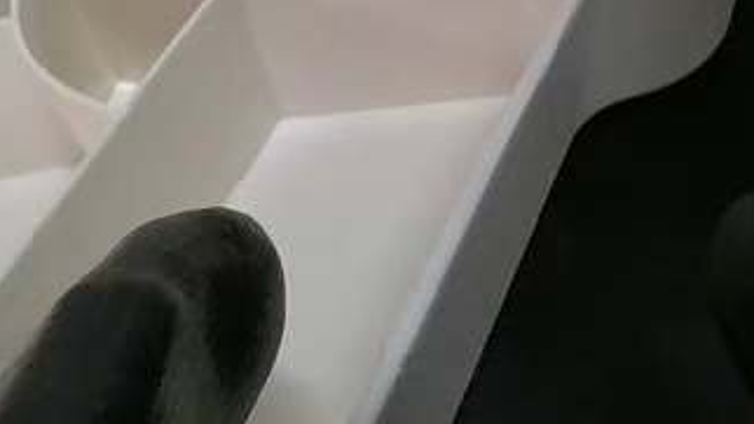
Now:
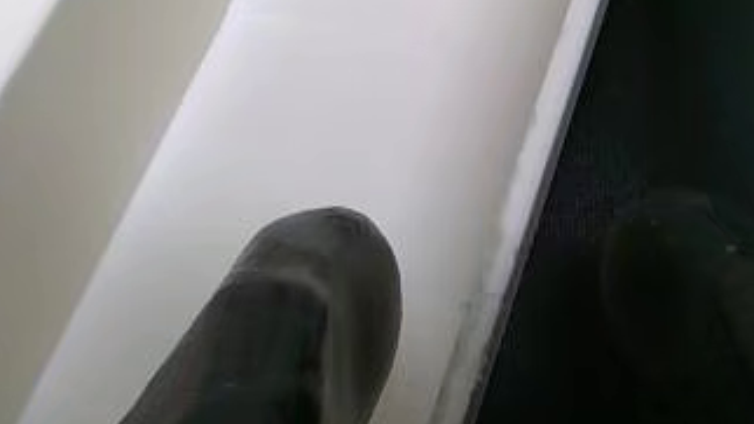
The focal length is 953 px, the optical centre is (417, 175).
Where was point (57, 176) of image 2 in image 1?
hidden
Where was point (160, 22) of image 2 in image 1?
hidden
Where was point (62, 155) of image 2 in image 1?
hidden
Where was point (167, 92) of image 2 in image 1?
hidden
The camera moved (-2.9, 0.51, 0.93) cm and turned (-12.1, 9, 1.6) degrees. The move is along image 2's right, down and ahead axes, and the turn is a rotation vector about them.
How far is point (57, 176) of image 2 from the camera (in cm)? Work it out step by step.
Same point in image 1: hidden, so can't triangulate
Estimated depth ≈ 12.4 cm
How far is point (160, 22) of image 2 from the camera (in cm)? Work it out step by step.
Same point in image 1: hidden, so can't triangulate
Estimated depth ≈ 14.2 cm
